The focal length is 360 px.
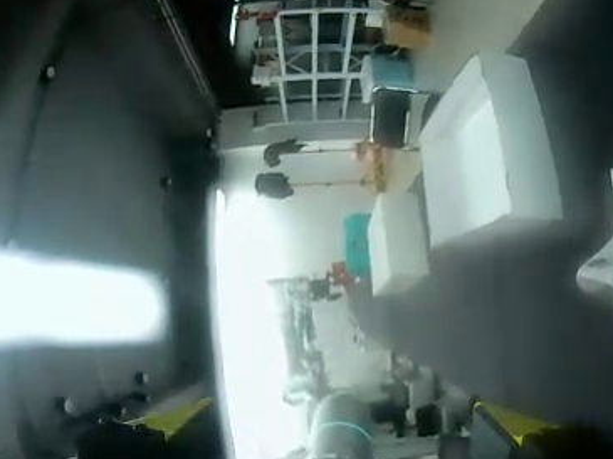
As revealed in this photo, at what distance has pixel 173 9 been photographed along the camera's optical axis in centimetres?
320.4

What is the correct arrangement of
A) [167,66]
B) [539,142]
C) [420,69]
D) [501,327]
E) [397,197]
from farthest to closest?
[167,66] → [420,69] → [397,197] → [501,327] → [539,142]

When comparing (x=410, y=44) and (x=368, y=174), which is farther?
(x=368, y=174)

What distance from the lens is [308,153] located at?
499.8 cm

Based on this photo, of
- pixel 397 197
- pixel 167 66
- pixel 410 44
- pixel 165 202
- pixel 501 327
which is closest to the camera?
pixel 501 327

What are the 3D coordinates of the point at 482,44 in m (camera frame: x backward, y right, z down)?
(-1.898, 1.095, -1.263)

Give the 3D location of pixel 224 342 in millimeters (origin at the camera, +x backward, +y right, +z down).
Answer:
(-4609, -1158, 1507)

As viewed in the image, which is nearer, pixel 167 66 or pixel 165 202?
pixel 167 66

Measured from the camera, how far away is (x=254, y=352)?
4.53 meters

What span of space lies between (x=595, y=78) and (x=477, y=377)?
699 millimetres

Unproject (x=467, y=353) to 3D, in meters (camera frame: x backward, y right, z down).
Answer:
(-0.794, 0.408, 0.311)

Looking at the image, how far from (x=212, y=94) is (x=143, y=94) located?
147.6 centimetres

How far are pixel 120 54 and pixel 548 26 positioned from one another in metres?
3.81

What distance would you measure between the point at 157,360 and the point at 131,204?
1.96 m

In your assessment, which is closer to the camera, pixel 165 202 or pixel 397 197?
pixel 397 197

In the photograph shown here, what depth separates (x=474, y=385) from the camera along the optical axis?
740mm

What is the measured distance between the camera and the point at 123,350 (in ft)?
10.92

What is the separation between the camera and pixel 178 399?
387.8 centimetres

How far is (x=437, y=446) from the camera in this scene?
181.2 centimetres

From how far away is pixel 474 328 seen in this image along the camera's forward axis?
2.500 feet

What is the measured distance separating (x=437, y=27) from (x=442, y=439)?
3.21m

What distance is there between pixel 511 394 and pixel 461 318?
299 millimetres

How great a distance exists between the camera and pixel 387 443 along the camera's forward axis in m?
1.89
